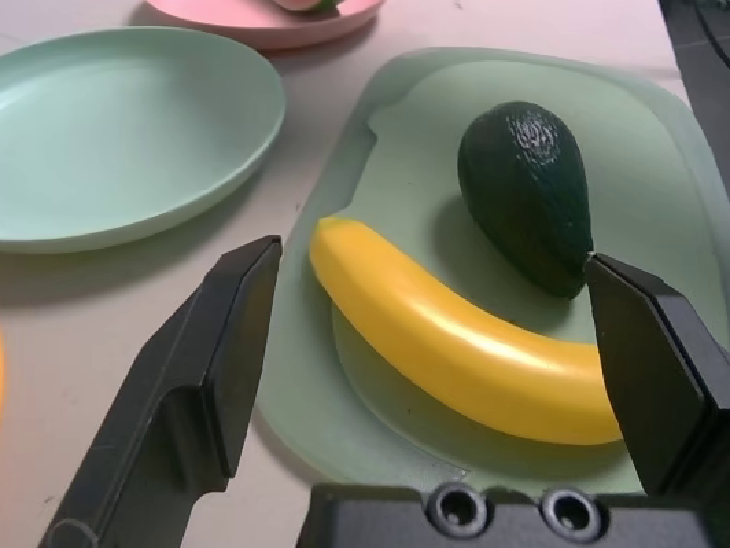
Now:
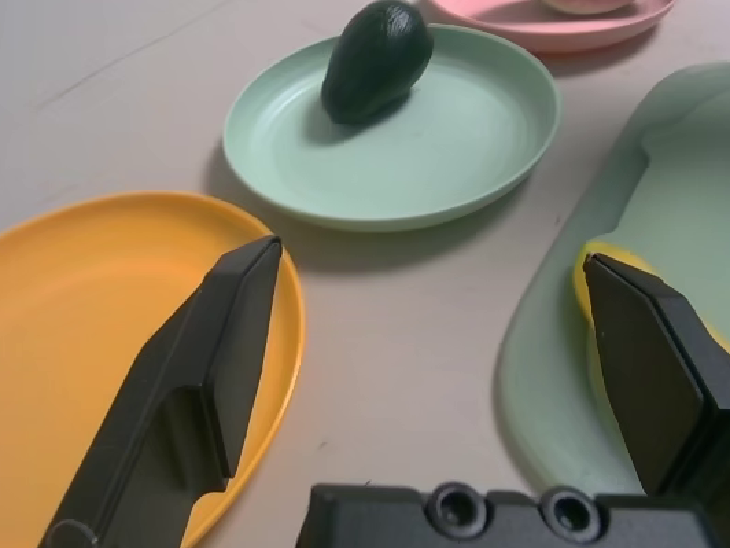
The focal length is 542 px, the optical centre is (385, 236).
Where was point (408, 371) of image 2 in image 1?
hidden
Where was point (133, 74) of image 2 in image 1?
out of view
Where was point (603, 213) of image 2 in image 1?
[337, 192]
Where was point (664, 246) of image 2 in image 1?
[395, 213]
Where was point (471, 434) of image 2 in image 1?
hidden
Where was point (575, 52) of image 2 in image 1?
[303, 47]
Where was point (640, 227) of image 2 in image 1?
[372, 199]
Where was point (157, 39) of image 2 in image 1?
out of view
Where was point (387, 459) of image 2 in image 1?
hidden
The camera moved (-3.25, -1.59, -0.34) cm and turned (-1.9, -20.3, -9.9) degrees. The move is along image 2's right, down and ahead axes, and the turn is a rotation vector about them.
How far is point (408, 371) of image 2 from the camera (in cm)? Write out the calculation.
In image 1: hidden, so can't triangulate
Depth by eye ~ 22.9 cm
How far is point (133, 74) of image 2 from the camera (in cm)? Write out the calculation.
In image 1: out of view, so can't triangulate
Depth by eye ~ 44.2 cm
